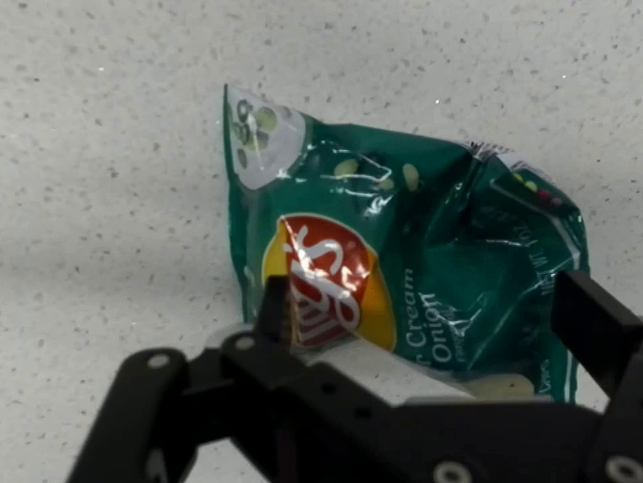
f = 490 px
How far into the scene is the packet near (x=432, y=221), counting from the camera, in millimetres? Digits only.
166

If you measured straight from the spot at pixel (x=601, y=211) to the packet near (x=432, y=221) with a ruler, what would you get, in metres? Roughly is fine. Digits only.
0.12

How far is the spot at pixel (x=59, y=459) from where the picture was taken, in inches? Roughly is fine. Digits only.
10

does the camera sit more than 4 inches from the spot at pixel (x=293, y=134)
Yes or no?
Yes.

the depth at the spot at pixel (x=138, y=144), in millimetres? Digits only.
191

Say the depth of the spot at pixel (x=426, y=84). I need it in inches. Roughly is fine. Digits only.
8

